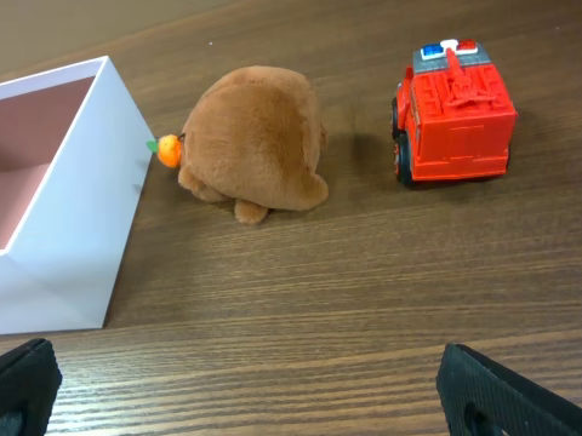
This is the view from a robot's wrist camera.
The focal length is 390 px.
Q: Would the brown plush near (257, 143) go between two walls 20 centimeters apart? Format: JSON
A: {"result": true}
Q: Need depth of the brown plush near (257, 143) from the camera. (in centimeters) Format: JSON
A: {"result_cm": 23.6}
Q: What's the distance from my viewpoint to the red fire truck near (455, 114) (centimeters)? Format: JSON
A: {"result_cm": 20.5}
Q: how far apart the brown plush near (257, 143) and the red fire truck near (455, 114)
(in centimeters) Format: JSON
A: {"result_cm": 10.8}
